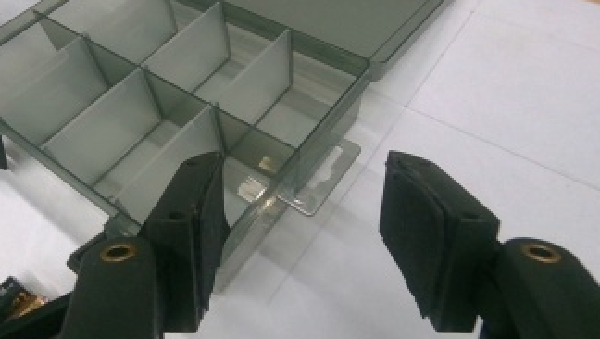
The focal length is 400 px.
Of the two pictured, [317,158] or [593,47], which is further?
[593,47]

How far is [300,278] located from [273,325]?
0.078 feet

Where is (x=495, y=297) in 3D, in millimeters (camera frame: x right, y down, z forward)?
(34, 23, 73)

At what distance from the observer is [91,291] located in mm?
59

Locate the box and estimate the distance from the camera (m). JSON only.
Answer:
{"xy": [158, 89], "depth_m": 0.207}

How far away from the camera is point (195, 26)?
0.22 metres

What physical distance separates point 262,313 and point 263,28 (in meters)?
0.15

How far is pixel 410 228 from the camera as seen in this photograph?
9.1 centimetres

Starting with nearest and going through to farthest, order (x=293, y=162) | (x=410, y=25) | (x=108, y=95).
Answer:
(x=293, y=162)
(x=108, y=95)
(x=410, y=25)

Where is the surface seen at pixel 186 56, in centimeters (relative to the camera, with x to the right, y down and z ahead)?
(-6.5, -6.4, 22.5)

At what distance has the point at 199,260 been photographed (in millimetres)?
75

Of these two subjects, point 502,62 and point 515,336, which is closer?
point 515,336

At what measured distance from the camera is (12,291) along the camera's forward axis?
16.5 cm

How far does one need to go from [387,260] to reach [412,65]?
5.15 inches

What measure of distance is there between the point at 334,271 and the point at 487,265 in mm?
113

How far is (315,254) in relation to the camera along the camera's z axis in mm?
189

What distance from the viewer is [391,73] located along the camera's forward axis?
0.833 feet

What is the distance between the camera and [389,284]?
0.596 feet
